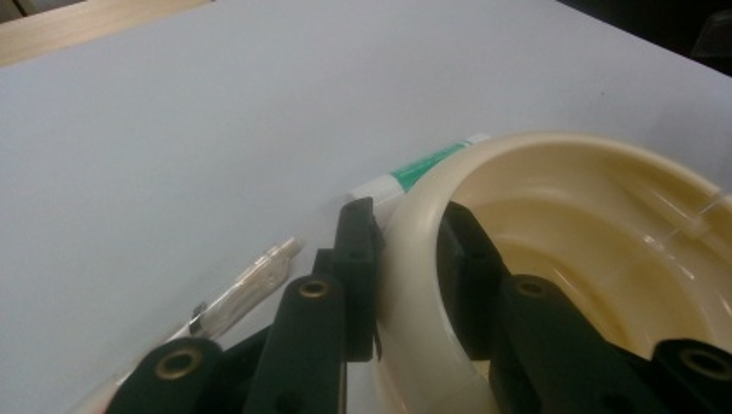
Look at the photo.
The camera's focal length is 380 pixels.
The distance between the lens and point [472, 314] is 7.5 centimetres.
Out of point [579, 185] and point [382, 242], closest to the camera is point [382, 242].
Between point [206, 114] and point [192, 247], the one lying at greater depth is point [206, 114].
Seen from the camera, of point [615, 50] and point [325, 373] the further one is point [615, 50].
